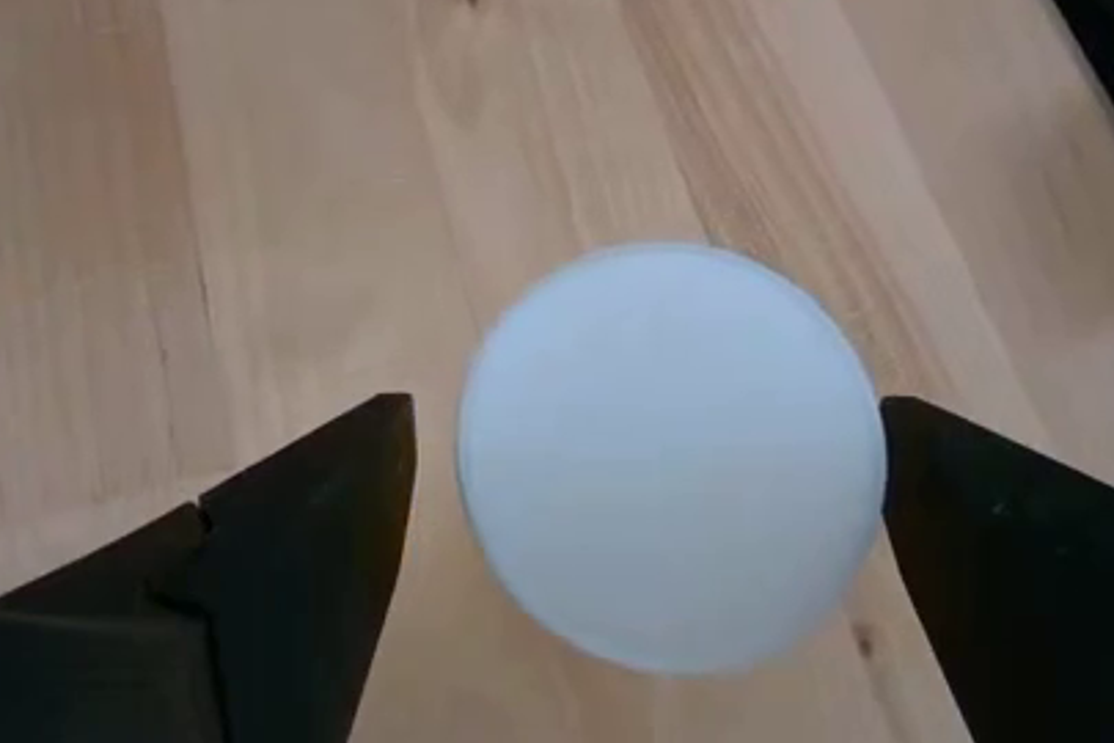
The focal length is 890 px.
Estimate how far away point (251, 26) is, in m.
0.18
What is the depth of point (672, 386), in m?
0.08
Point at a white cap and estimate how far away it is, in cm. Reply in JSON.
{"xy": [672, 425], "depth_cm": 8.1}
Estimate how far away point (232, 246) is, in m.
0.16
